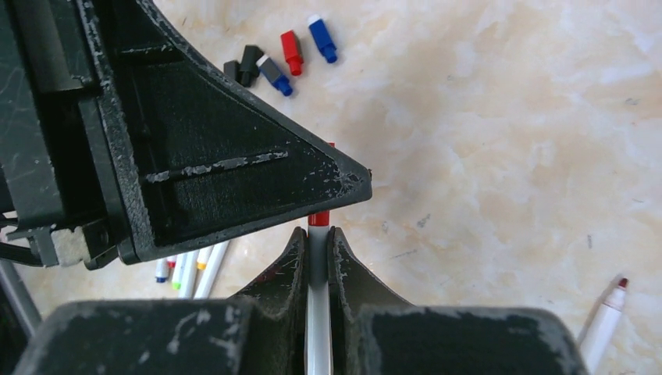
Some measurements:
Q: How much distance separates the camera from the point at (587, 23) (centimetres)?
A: 20.3 cm
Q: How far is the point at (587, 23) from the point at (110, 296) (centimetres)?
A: 42.0 cm
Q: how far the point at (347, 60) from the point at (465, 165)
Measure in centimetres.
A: 11.7 cm
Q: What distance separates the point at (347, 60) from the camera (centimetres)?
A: 25.5 cm
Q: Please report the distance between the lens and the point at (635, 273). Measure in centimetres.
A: 17.8 cm
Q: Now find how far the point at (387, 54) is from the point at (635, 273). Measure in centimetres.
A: 19.9 cm
